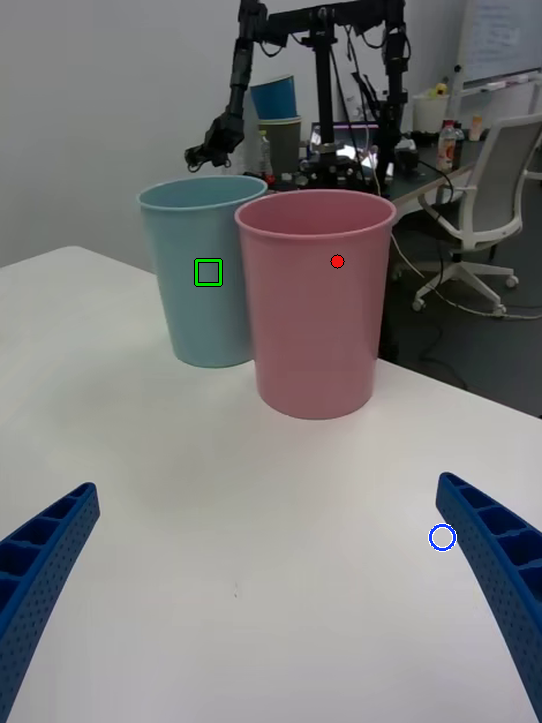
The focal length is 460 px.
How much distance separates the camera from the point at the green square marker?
roughly 547 mm

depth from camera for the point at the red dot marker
roughly 414 mm

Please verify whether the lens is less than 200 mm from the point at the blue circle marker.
nope

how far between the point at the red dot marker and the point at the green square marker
roughly 191 mm

